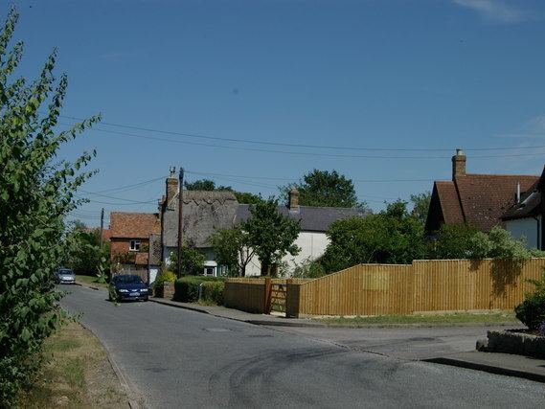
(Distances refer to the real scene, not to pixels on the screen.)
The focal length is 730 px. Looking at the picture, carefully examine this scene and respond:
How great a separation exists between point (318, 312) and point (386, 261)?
1090cm

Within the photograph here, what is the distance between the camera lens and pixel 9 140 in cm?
674

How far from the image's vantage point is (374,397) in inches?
451

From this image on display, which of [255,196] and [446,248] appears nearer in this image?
[446,248]

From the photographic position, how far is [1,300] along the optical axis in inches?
254

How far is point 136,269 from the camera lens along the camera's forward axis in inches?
2947

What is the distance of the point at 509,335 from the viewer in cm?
1628

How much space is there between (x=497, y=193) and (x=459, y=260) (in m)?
20.0

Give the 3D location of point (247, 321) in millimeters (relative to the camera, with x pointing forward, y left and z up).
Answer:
(28316, 972, -4560)

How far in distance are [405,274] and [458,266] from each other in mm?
2396

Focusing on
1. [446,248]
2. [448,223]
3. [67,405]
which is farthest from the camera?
[448,223]

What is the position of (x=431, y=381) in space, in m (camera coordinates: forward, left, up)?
(13.12, -2.88, -3.21)

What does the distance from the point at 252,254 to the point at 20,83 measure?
40164mm

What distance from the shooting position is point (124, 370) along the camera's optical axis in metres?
14.8

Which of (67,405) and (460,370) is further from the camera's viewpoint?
(460,370)

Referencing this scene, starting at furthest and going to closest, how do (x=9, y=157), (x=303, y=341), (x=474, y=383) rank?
(x=303, y=341)
(x=474, y=383)
(x=9, y=157)

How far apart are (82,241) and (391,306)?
23662mm

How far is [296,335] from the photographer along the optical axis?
22841 millimetres

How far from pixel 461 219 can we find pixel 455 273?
56.5ft

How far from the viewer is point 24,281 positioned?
6.35 metres

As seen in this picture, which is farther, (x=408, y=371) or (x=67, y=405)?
(x=408, y=371)

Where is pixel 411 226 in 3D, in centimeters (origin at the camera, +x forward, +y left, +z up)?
(4151, -795, -126)

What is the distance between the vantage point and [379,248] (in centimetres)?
3826
